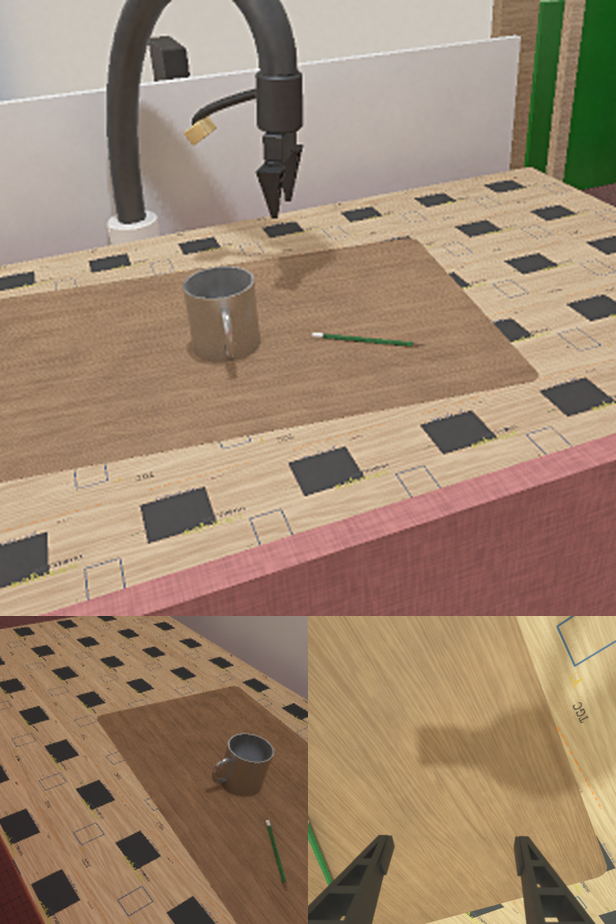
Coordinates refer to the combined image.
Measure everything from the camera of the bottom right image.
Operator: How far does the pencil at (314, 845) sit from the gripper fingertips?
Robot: 0.234 m
